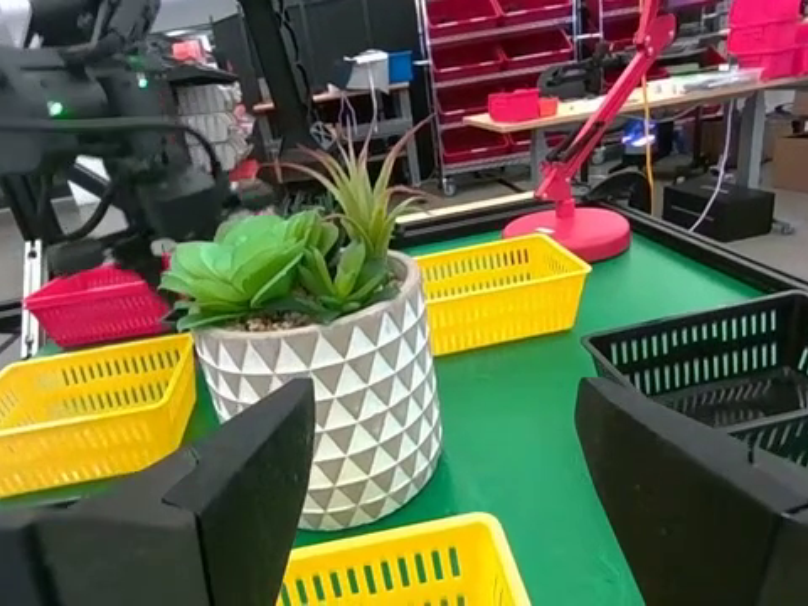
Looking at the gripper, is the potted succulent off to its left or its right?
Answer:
left
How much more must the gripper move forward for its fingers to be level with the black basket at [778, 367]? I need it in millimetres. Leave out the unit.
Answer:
238
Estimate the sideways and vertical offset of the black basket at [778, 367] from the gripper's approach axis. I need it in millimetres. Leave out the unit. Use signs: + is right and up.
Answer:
256, -115
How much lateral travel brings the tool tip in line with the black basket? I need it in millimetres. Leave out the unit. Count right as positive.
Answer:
256
